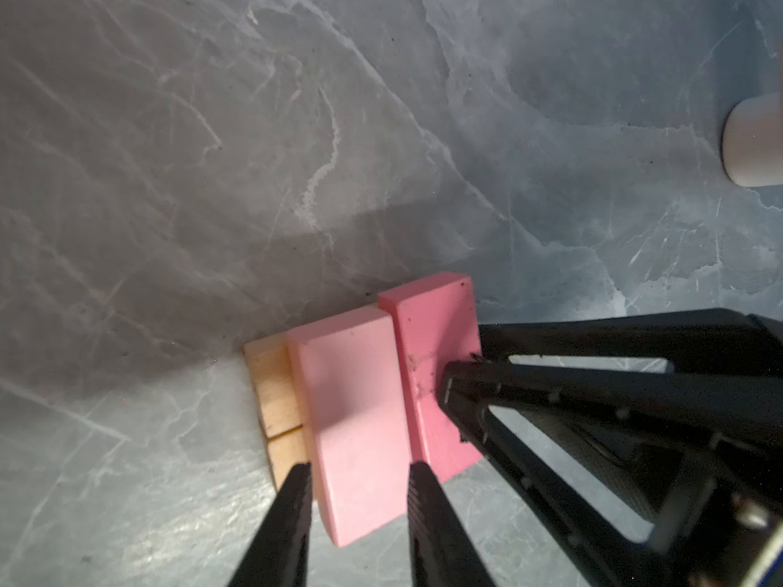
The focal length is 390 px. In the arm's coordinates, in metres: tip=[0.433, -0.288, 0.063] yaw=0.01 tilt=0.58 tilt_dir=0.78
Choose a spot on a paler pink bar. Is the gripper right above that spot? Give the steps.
Paler pink bar: pixel (349, 404)
Where the gripper would land: (332, 452)
Error right in the image ≈ 0.006 m
Error up in the image ≈ 0.013 m
Image right, in the arm's axes = (cos(yaw), sin(yaw)) = (cos(0.01), sin(0.01)) = (1.000, 0.010)
Image up, in the arm's axes = (-sin(yaw), cos(yaw)) = (-0.010, 1.000)
Move = error right * image right + error up * image up = 0.006 * (1.000, 0.010) + 0.013 * (-0.010, 1.000) = (0.006, 0.013) m
Goal = tip + move = (0.433, -0.288) + (0.006, 0.013) = (0.439, -0.275) m
Distance to move = sqrt(0.006^2 + 0.013^2) = 0.014 m
Lined up (within 0.02 m)? 0.014 < 0.02, so yes
